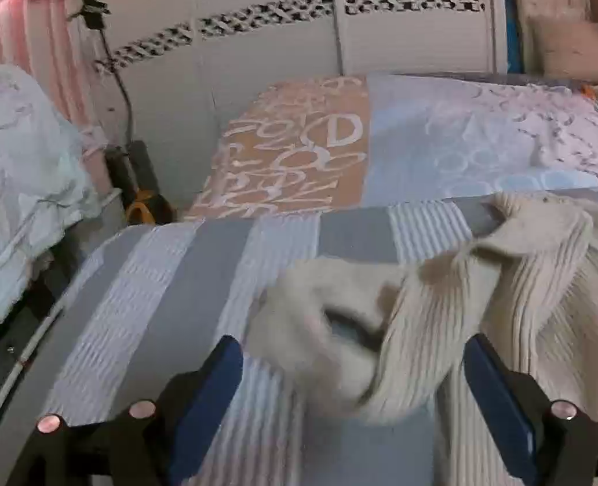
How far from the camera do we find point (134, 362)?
30.2cm

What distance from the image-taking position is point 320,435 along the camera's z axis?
217mm

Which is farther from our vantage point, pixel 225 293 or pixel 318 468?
pixel 225 293

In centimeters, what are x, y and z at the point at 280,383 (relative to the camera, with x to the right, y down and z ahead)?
(-1.7, 10.8, 26.2)

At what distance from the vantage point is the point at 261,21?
6.510 ft

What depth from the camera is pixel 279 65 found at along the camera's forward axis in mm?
2133

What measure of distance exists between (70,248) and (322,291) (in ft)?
6.553

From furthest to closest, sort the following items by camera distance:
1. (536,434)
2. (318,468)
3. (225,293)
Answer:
(225,293) > (318,468) > (536,434)

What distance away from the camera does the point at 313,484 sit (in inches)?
7.38

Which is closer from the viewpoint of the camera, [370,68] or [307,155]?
[307,155]

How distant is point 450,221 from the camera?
396mm

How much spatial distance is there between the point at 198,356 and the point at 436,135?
0.938m

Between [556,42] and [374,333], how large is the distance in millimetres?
2469

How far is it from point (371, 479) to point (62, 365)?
1.071 ft

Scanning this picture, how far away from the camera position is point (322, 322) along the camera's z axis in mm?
260

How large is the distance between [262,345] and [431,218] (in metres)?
0.253

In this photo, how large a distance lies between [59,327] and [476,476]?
45.4 centimetres

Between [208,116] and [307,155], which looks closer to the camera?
[307,155]

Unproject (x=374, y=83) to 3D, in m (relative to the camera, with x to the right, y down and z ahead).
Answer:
(0.337, -0.759, 1.545)

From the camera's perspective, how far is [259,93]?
2245 mm

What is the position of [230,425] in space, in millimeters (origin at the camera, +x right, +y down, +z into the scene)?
(-54, 133, 235)

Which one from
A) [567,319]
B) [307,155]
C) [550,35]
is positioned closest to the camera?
[567,319]

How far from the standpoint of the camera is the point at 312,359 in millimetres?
254
